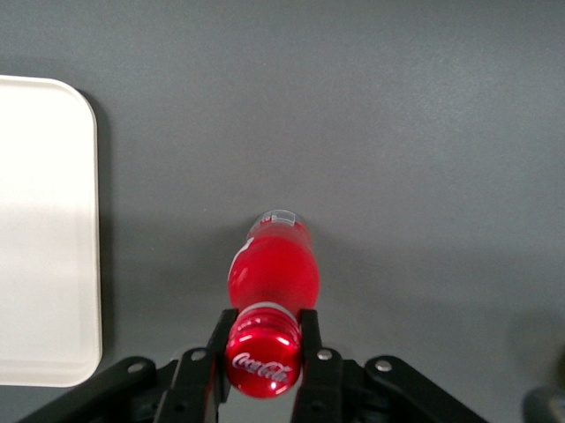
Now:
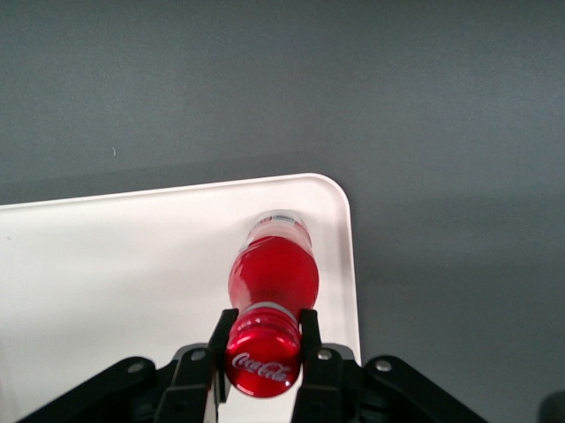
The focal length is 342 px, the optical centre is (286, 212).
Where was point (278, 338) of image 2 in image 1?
moved
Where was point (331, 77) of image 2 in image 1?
out of view
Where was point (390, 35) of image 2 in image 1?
out of view
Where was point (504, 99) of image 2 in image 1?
[275, 37]
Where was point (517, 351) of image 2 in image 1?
hidden
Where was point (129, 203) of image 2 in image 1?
out of view
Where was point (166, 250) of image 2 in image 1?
out of view
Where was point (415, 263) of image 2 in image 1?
[169, 202]
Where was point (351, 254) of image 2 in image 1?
[96, 179]
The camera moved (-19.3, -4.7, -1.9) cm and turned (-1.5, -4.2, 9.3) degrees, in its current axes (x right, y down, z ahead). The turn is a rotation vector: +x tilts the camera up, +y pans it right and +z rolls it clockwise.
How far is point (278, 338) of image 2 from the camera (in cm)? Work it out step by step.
In image 1: it moved, so can't triangulate
Estimated depth ~ 12.3 cm
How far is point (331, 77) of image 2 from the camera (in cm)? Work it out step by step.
In image 1: out of view, so can't triangulate
Estimated depth ~ 28.1 cm
